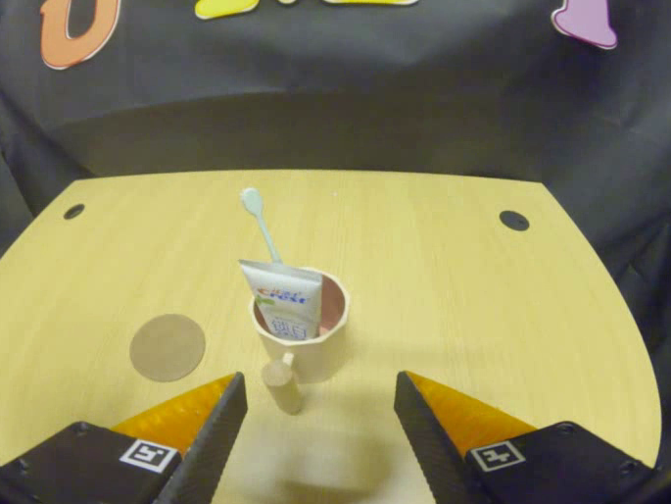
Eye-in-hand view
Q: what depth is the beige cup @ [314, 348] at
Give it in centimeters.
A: 20.6 cm
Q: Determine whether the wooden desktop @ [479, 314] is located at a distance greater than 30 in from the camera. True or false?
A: false
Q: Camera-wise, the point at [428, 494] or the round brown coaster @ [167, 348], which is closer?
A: the point at [428, 494]
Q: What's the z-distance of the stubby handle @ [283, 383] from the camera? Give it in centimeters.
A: 17.4 cm
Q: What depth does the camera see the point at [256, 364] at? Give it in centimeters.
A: 27.8 cm
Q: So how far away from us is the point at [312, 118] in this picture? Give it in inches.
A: 19.2 in
